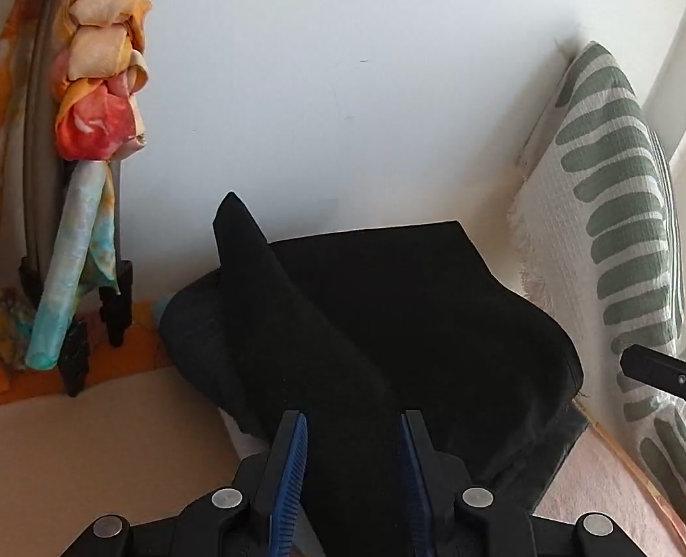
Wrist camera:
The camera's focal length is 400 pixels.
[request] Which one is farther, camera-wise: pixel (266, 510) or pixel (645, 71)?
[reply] pixel (645, 71)
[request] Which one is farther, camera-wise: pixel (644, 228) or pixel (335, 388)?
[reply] pixel (644, 228)
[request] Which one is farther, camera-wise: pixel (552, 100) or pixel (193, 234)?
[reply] pixel (552, 100)
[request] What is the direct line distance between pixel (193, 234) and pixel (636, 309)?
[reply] 20.6in
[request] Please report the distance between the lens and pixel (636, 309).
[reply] 16.7in
